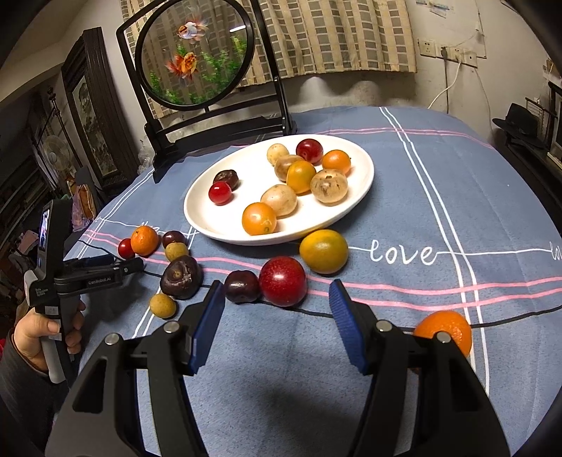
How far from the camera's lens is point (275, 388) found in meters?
0.122

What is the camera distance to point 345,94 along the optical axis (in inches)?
33.20

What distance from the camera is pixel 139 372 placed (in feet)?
0.461

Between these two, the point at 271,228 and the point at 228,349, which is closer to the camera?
the point at 228,349

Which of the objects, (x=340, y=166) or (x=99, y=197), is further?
(x=99, y=197)

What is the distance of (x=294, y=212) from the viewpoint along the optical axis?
24.7 cm

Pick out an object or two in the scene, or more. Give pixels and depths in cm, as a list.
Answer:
- yellow-orange fruit (324, 251): 17.0 cm
- dark plum (242, 287): 17.3 cm
- red fruit (283, 285): 15.4 cm
- white oval plate (358, 165): 26.5 cm
- small yellow fruit (162, 306): 17.9 cm
- round goldfish panel (195, 53): 31.6 cm

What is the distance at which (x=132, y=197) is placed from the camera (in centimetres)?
43.3

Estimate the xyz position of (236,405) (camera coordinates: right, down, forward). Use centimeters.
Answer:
(-3.0, 12.7, 11.6)

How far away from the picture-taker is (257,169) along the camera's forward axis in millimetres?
351

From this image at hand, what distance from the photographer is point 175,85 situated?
371 millimetres

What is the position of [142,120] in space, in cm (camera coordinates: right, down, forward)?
(-98.1, -78.8, 118.1)

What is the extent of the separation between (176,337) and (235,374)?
97mm

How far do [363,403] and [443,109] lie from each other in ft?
3.798

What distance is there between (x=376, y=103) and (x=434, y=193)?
881 millimetres

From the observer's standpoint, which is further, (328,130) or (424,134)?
(328,130)

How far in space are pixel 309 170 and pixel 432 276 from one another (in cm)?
18.0

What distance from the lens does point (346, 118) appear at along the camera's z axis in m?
0.429
